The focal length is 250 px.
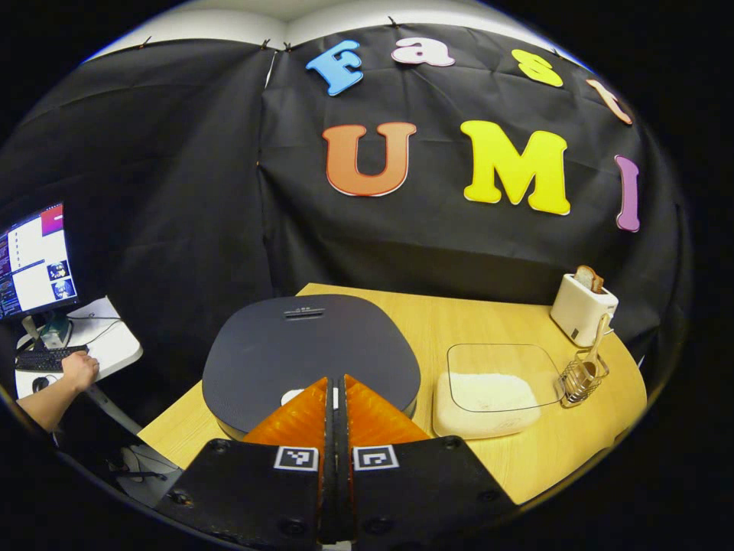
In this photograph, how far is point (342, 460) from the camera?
0.062 m

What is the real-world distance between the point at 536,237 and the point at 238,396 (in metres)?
0.728

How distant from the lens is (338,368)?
0.590ft

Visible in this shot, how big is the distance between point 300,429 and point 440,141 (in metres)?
0.721

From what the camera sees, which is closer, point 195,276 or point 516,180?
point 516,180

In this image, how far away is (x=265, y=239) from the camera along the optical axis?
0.818 meters

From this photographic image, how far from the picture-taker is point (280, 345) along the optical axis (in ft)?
0.664

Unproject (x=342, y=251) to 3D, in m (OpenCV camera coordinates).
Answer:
(-0.075, -0.086, 0.754)

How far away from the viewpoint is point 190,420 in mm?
217

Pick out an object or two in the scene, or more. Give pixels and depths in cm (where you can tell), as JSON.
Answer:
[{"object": "pale button", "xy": [292, 394]}, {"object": "clear-lidded dish", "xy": [486, 394]}, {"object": "rice cooker", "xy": [310, 356], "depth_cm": 19.2}]

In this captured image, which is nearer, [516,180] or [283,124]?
[516,180]

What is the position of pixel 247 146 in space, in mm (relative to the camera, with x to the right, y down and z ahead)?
(-409, -526, 671)

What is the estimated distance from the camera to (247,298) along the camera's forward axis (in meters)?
0.838

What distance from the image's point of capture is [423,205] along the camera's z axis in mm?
636

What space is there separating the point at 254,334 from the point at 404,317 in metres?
0.449

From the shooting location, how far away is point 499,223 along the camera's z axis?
1.892 feet

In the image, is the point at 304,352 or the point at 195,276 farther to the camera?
the point at 195,276

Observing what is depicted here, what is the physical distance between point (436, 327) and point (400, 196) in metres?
0.409
